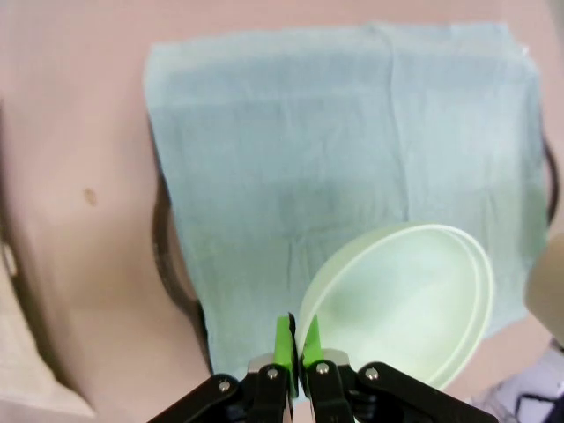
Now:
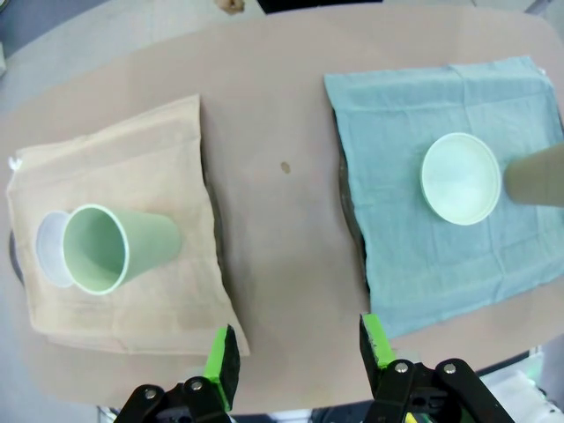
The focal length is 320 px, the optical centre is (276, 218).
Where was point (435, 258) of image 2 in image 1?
hidden
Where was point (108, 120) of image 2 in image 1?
out of view
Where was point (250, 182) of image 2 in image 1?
[46, 222]
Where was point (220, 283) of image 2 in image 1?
[34, 353]
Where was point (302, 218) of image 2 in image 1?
[119, 272]
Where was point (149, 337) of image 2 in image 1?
out of view
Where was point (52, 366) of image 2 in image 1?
out of view
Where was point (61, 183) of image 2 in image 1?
out of view
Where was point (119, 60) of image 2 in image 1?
out of view
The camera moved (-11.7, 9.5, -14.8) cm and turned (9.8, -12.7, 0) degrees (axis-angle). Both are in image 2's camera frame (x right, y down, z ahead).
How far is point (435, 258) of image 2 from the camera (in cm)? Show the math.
Same point in image 1: hidden, so can't triangulate
Depth ≈ 39.3 cm
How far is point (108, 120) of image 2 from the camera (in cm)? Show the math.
Same point in image 1: out of view, so can't triangulate
Depth ≈ 41.1 cm
